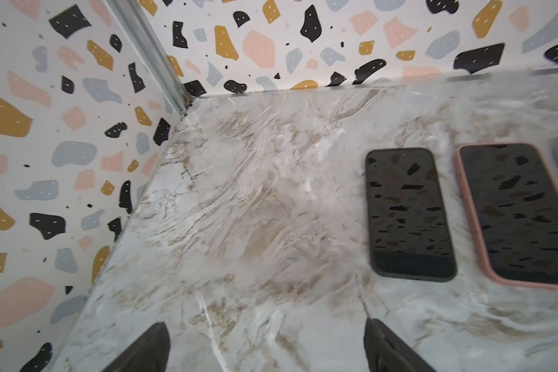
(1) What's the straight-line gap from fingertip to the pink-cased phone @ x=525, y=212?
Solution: around 27.9 cm
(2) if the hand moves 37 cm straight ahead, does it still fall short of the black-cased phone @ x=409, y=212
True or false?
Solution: false
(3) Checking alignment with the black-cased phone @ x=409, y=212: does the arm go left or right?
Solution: right
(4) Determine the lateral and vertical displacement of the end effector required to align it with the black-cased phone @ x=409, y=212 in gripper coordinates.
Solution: right by 15.9 cm / down by 2.6 cm
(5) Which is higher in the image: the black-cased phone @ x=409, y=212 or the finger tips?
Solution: the black-cased phone @ x=409, y=212
